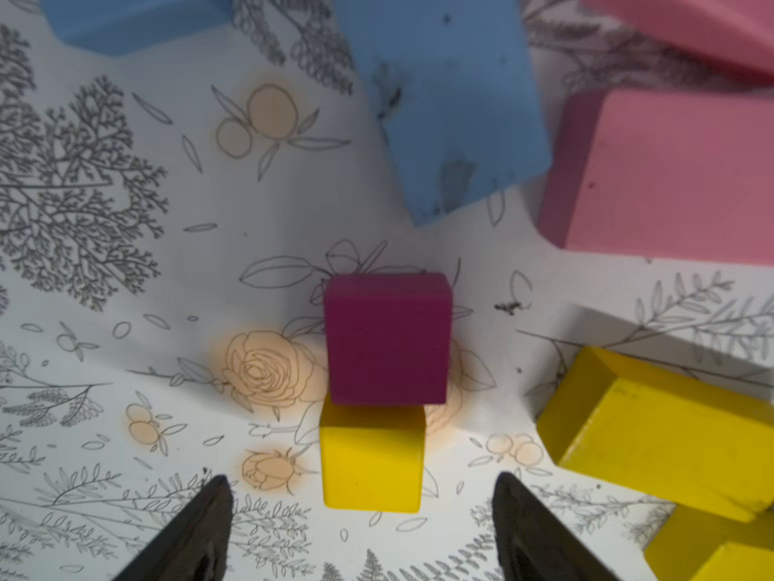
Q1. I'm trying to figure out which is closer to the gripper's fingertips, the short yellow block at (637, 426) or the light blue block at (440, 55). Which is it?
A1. short yellow block

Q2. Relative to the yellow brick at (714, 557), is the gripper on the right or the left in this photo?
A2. left

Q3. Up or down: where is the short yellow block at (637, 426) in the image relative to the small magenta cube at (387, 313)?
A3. down

